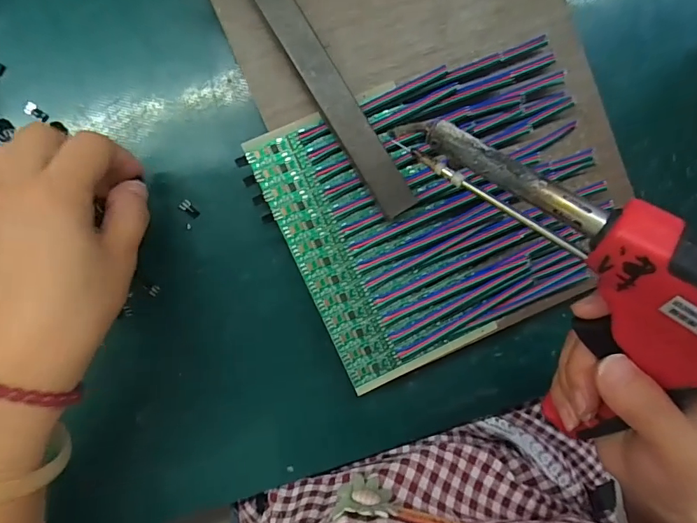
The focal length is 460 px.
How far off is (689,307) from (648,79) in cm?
23.7

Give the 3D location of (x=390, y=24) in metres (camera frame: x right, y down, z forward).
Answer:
(0.025, -0.140, 0.271)

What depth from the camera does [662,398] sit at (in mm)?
194

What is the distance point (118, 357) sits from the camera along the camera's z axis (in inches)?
11.87

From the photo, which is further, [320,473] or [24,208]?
[320,473]

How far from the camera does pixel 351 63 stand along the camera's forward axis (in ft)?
0.895

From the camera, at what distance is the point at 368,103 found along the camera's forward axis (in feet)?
0.895

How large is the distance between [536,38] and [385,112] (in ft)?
0.335

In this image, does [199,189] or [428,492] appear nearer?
[428,492]

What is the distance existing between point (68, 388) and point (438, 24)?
277 mm

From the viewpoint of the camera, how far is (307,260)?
0.907 feet

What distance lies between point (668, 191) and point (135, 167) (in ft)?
1.180

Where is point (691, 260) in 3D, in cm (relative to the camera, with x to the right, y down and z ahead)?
(12.8, 0.0, 16.3)

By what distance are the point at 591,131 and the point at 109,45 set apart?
1.018 feet

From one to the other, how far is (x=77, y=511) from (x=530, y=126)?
36.8 centimetres

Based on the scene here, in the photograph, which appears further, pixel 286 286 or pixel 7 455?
pixel 286 286

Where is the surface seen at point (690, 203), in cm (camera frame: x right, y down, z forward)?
(25.5, -4.3, 32.7)

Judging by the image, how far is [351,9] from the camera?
269 mm

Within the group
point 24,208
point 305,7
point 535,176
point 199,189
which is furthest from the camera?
point 199,189

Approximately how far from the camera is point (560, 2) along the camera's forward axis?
280 millimetres

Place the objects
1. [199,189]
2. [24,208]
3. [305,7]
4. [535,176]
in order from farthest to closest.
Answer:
1. [199,189]
2. [305,7]
3. [24,208]
4. [535,176]

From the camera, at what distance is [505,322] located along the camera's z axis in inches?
11.36

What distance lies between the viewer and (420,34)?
274mm
